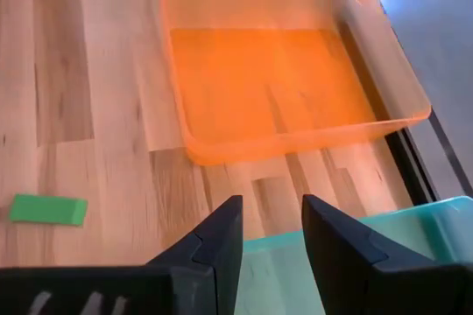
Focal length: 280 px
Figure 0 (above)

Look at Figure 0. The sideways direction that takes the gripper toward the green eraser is left.
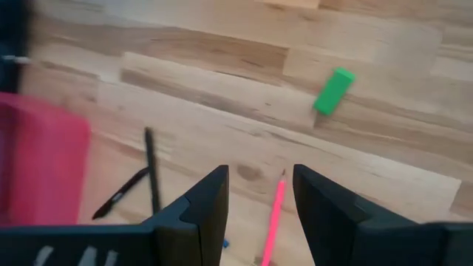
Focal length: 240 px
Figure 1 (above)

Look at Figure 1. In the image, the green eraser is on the right.
